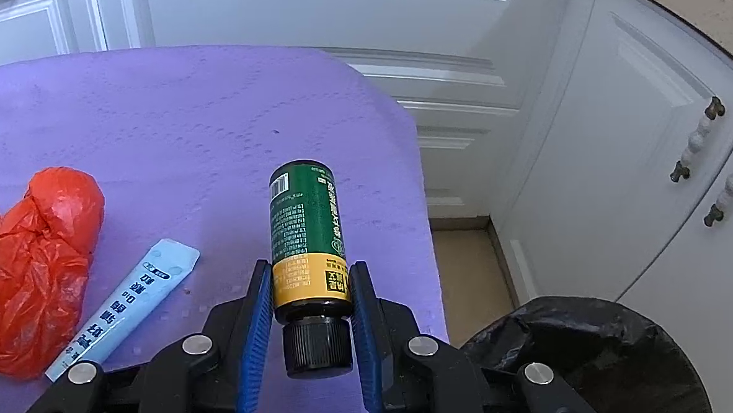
Width of the green can greater than 50 millimetres?
no

Quick one: depth of the green can (millimeters)?
It's roughly 103 millimetres from the lens.

Find the distance between the green can near [312, 300] and the black bag near [616, 357]. Measure in millimeters.
Looks like 274 millimetres.

What's farther from the viewpoint: the pale blue packet near [172, 259] or the black bag near [616, 357]?
The black bag, by depth.

